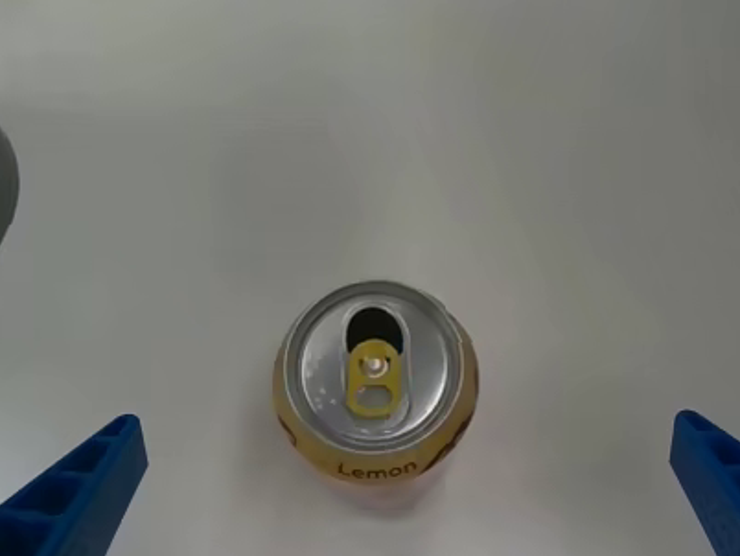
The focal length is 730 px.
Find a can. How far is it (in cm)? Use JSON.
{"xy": [361, 382], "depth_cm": 21.4}
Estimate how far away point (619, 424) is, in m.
0.34
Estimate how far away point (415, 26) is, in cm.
44.6
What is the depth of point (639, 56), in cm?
43.8
